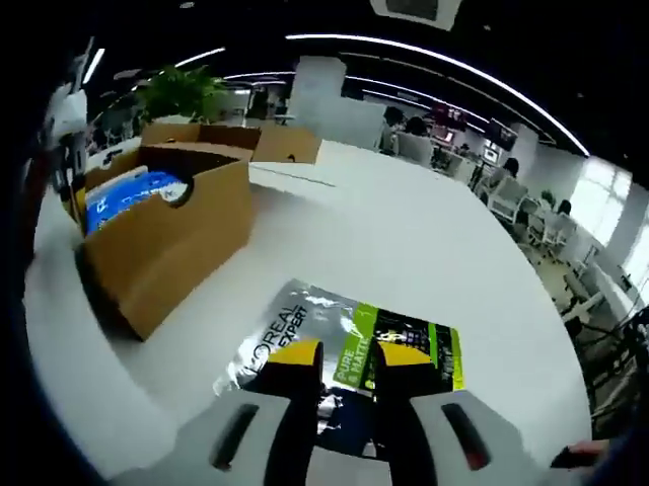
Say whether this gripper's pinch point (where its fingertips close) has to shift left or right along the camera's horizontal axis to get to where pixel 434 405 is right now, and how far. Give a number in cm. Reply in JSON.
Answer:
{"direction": "right", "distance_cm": 2.2}

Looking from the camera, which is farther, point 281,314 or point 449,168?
point 449,168

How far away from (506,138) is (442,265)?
11.363ft

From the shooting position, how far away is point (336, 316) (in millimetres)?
162

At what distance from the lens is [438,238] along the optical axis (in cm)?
31.3

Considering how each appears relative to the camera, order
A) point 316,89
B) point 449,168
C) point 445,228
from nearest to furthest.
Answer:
1. point 445,228
2. point 449,168
3. point 316,89

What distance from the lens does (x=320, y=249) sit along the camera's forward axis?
23.3 centimetres

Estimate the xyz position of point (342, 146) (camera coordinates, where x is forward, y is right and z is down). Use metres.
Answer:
(0.814, 0.016, -0.420)

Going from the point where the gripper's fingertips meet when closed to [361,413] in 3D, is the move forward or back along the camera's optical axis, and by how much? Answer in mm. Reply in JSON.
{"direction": "back", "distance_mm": 26}

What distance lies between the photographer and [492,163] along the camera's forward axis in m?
2.565

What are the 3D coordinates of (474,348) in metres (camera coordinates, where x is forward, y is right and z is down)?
(0.154, 0.126, 0.094)

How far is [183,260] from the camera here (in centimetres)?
12.8

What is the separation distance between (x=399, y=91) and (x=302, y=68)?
235.4 cm

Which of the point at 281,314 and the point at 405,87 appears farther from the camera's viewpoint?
the point at 405,87

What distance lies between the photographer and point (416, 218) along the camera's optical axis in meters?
0.355

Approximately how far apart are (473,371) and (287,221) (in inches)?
10.44

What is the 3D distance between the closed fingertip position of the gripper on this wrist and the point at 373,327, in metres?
0.036

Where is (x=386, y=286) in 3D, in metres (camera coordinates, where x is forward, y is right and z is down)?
(0.205, 0.048, 0.038)

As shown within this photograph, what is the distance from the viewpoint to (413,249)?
10.66 inches

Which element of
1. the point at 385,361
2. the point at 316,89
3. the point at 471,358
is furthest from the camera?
the point at 316,89

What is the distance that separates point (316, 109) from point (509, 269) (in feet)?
3.600

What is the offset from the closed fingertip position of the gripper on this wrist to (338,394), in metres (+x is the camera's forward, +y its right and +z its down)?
(-0.017, -0.011, 0.036)

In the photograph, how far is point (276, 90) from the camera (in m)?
3.962

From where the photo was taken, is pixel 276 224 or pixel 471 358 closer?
pixel 471 358

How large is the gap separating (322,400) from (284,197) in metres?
0.285

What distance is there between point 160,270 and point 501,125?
3.682m

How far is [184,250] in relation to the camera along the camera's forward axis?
0.126 m
